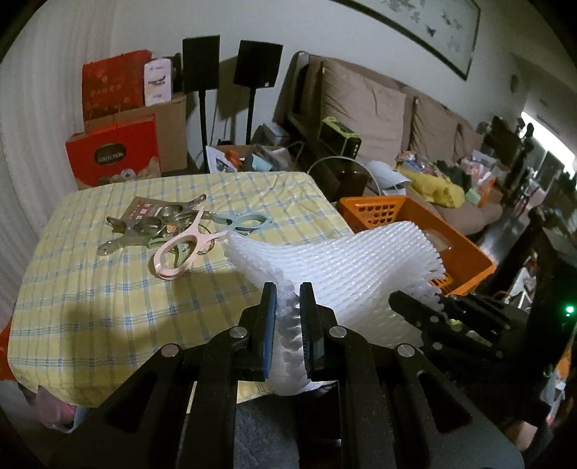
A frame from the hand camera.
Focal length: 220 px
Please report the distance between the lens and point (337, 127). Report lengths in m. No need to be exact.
Around 0.61 m.
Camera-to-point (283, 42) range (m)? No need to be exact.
Around 0.82 m.
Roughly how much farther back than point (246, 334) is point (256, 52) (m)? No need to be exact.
Around 0.61 m.
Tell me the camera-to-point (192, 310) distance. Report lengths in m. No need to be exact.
Around 0.22 m.
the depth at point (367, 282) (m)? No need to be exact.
Around 0.17 m.
